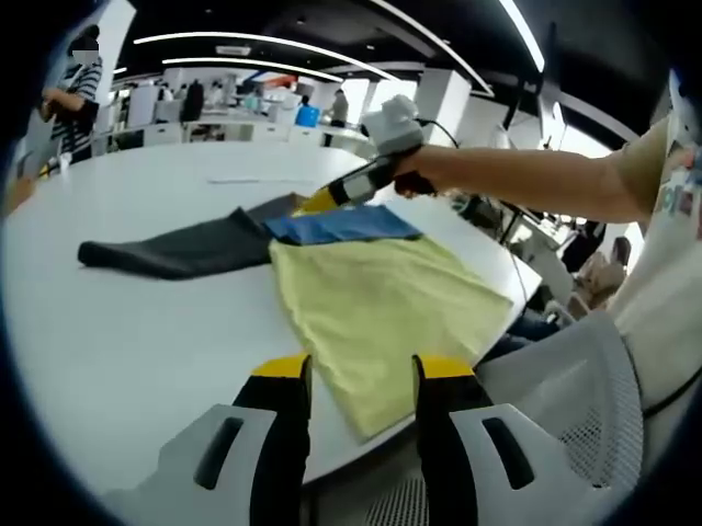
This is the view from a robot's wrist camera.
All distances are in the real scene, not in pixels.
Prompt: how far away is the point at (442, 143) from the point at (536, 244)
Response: 299.2 cm

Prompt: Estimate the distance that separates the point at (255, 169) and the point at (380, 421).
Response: 65.6 cm

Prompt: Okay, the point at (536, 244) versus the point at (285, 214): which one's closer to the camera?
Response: the point at (285, 214)

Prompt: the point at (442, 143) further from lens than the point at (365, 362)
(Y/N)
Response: Y

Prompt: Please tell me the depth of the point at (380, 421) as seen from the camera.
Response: 16.3 cm

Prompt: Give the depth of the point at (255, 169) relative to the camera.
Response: 58.2 cm

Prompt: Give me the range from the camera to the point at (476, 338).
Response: 27.3 cm

